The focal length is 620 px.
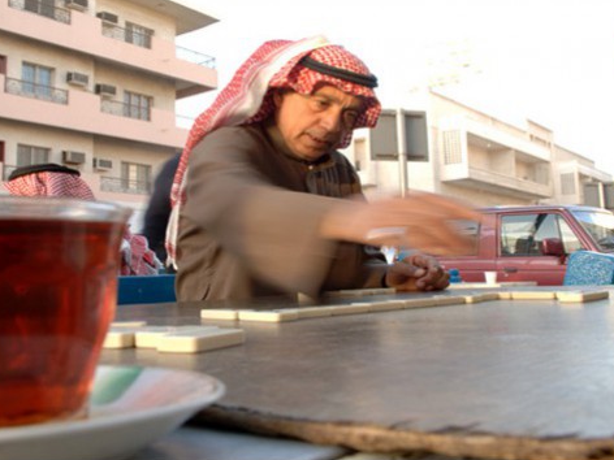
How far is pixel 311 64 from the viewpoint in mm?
2045

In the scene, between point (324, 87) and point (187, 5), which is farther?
point (187, 5)

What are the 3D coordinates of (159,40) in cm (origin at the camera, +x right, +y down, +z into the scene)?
(-499, -640, 2085)

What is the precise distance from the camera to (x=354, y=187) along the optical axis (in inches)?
102

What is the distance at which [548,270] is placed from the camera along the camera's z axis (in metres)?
6.01

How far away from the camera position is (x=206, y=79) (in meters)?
22.2

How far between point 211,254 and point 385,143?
13.7 ft

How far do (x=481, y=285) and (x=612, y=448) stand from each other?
2.31 meters

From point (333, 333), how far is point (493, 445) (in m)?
0.58

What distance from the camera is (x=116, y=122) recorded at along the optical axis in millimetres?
19500

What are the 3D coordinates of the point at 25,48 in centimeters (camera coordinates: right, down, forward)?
(-818, -527, 1787)

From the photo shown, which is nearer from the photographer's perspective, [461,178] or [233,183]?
[233,183]

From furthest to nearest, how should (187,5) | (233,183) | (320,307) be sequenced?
(187,5)
(233,183)
(320,307)

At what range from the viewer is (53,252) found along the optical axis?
41 cm

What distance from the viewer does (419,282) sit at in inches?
91.8

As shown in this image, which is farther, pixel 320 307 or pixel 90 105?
pixel 90 105

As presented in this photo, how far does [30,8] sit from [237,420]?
20.5m

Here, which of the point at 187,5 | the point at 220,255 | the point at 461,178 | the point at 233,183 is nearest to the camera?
the point at 233,183

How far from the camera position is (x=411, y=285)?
237 centimetres

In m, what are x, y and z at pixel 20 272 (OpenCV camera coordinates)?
(-0.19, 0.03, 0.40)

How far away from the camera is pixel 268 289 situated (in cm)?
218

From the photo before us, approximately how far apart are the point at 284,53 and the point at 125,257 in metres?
2.52

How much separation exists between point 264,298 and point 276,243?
0.70m
